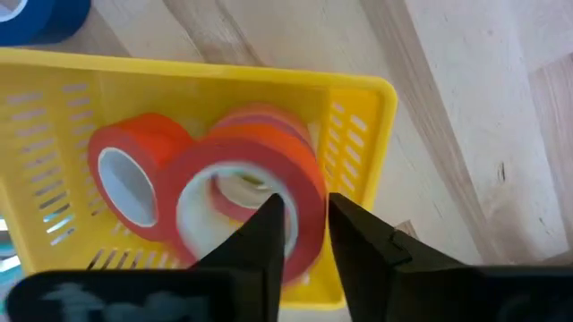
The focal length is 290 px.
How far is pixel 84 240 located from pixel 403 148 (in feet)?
0.591

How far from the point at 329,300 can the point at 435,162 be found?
0.105 metres

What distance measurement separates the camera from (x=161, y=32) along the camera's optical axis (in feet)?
0.474

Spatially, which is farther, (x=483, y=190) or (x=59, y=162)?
(x=483, y=190)

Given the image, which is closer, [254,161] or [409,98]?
[254,161]

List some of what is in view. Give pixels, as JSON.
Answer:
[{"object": "red tape roll", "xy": [246, 191]}]

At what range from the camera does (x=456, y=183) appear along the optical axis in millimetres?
179

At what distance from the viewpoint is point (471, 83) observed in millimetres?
155

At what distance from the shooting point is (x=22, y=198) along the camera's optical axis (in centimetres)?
11.8

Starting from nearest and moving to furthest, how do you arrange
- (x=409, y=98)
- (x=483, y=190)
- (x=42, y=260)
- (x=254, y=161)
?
(x=254, y=161)
(x=42, y=260)
(x=409, y=98)
(x=483, y=190)

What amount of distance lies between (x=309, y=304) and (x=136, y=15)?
0.518ft

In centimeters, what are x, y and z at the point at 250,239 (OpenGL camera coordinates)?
(-0.8, -1.8, -6.9)

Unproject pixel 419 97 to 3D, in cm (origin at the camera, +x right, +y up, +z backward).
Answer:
(7.3, 3.5, -15.7)

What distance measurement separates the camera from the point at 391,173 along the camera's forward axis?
176mm

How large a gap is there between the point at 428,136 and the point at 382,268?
0.126m

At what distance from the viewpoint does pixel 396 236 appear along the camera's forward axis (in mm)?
72

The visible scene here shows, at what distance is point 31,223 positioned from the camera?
0.122 meters

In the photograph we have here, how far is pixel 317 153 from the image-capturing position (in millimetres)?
164
